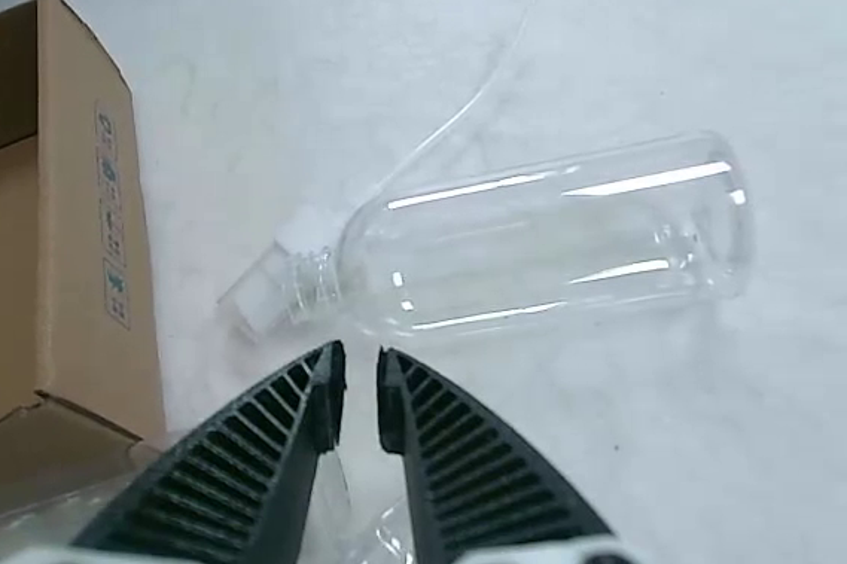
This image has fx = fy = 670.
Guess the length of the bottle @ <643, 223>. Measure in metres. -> 0.154 m
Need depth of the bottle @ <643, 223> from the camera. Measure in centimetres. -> 19.8 cm
